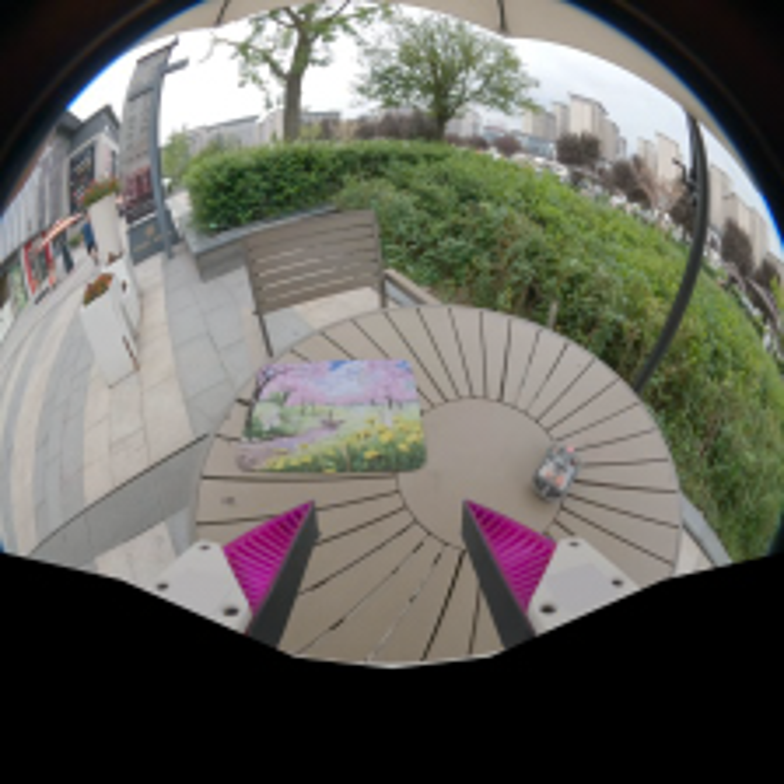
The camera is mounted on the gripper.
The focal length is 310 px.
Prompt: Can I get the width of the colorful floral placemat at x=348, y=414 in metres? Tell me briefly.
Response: About 0.263 metres, judging by the image.

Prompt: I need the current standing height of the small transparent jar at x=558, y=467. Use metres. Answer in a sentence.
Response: It stands 0.029 metres high.

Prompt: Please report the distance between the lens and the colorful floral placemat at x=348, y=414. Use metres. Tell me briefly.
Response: Approximately 0.461 metres.

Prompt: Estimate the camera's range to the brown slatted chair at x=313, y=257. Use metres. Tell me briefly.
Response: 0.980 metres, roughly.

